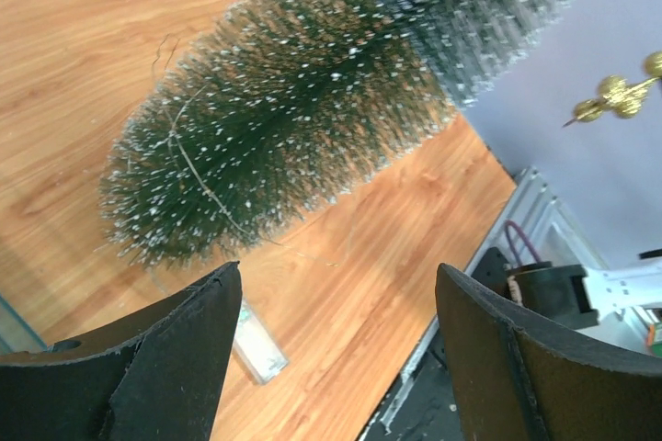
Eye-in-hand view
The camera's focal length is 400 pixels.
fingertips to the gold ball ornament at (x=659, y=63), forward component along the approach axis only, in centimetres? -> About 13.2 centimetres.
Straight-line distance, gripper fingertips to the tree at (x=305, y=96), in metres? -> About 0.089 metres.
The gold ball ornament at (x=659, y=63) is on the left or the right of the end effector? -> Right.
